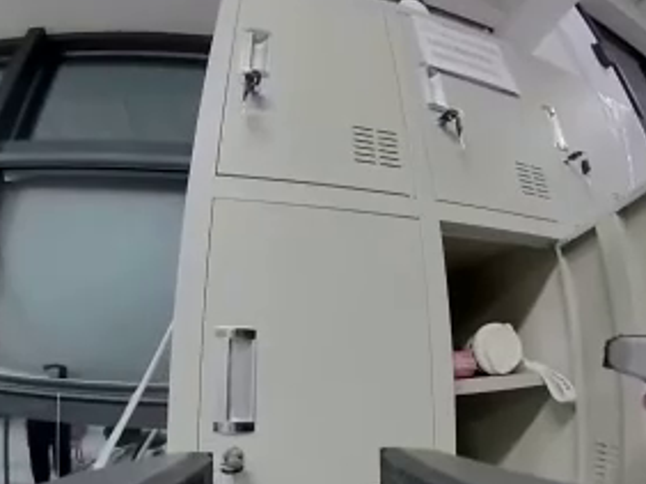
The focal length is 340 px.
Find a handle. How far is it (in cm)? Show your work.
Location: (237, 420)
Edges: (234, 326), (234, 434)
Size in pixels = 434 - 326 = 108 px
Physical size ≈ 10.9 cm
Distance from the camera = focal length × physical size / size in pixels = 340 × 10.9 / 108 = 34.3 cm
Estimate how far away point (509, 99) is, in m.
0.551
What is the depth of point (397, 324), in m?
0.387
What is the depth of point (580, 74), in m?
1.515
